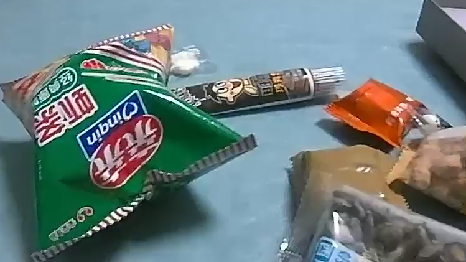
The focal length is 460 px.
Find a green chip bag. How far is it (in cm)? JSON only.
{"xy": [106, 123], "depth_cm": 22.2}
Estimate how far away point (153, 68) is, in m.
0.25
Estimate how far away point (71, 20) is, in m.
0.42
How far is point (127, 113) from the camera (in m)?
0.22
